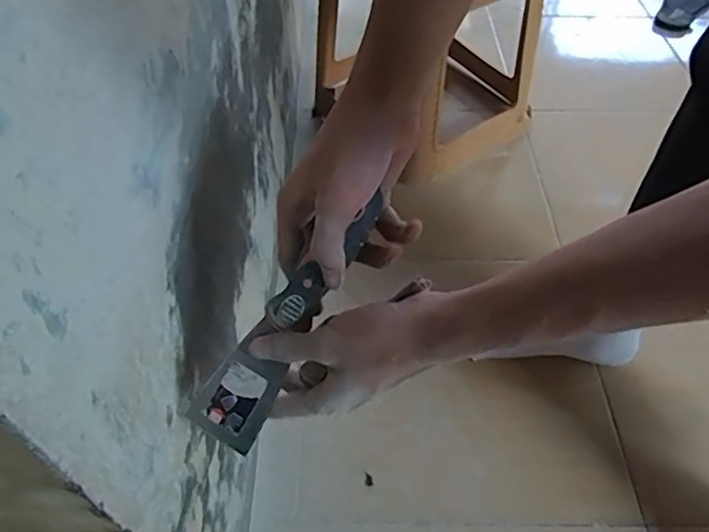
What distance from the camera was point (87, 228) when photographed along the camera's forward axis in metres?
0.260

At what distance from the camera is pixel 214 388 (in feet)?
1.267

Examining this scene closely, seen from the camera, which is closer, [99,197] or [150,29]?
[99,197]

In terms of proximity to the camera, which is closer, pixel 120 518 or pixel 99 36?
pixel 99 36

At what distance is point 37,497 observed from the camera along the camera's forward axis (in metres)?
0.262

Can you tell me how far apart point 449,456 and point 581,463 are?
0.164m

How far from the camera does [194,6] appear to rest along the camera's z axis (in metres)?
0.441

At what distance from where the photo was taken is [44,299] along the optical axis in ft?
0.738

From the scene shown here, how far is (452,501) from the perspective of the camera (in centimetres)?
66.8

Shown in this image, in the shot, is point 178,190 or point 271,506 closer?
point 178,190

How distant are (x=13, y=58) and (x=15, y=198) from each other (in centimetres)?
5.0

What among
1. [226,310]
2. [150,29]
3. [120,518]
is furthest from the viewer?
[226,310]

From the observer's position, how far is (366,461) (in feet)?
2.308

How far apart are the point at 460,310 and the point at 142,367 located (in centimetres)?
18.5

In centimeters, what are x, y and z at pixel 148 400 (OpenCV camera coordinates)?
(-12.4, 8.1, 34.4)

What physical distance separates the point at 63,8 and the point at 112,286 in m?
0.127

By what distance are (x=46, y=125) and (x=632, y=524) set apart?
2.338 feet

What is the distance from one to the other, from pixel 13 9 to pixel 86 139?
0.068 m

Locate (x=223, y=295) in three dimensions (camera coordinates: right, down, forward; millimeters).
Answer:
(-125, 28, 547)

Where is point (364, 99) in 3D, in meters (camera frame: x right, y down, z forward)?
(0.006, -0.092, 0.317)

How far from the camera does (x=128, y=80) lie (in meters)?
0.306

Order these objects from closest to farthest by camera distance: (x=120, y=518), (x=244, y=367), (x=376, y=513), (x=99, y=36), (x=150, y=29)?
(x=99, y=36) < (x=120, y=518) < (x=150, y=29) < (x=244, y=367) < (x=376, y=513)

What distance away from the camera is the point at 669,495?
0.690 m
